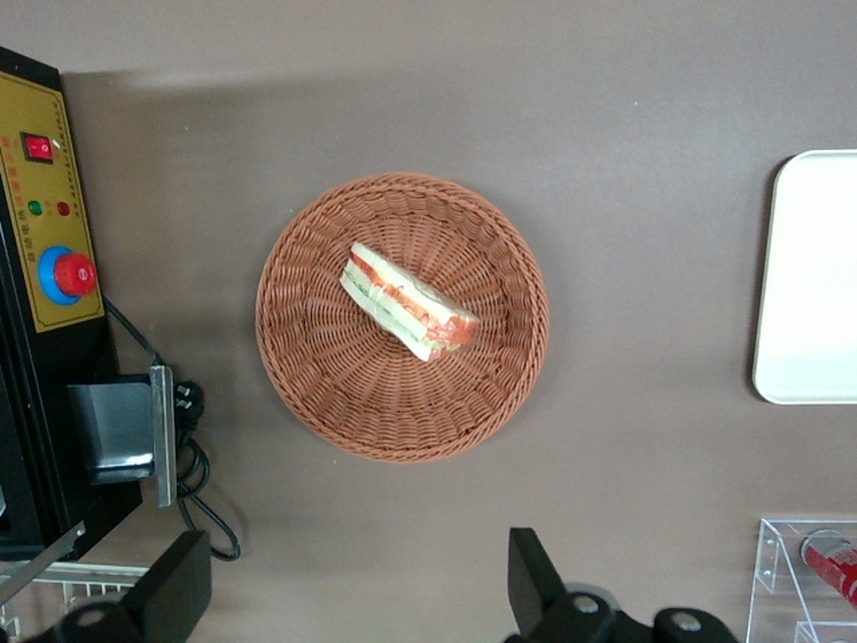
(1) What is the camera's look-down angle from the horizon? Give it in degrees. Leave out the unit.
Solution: 79
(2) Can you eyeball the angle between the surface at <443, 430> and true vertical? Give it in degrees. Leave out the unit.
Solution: 40
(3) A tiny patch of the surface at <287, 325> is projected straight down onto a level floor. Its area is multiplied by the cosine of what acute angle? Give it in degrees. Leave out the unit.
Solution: 55
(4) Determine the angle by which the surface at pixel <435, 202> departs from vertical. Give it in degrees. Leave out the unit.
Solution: 29
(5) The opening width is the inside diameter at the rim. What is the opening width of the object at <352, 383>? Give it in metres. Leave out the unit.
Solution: 0.27
